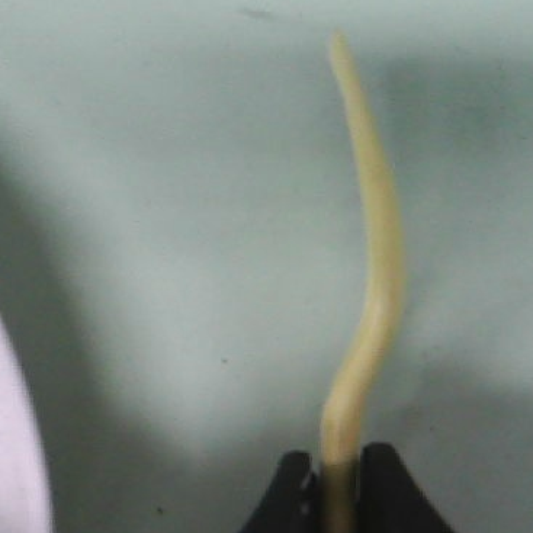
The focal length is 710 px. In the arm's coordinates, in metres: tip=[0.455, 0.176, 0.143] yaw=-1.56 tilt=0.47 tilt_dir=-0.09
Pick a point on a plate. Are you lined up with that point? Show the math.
Plate: pixel (128, 144)
Spot straight below the gripper: (351, 504)
Offset right in the image ≈ -0.040 m
Offset up in the image ≈ 0.067 m
Image right, in the arm's axes = (cos(yaw), sin(yaw)) = (cos(-1.56), sin(-1.56)) = (0.011, -1.000)
Image up, in the arm's axes = (-sin(yaw), cos(yaw)) = (1.000, 0.011)
Move = offset right * image right + offset up * image up = -0.040 * (0.011, -1.000) + 0.067 * (1.000, 0.011) = (0.067, 0.041) m
Goal = tip + move = (0.455, 0.176) + (0.067, 0.041) = (0.522, 0.217) m
Distance to move = sqrt(0.067^2 + 0.041^2) = 0.079 m
Lined up (within 0.02 m)? 0.079 >= 0.02, so no
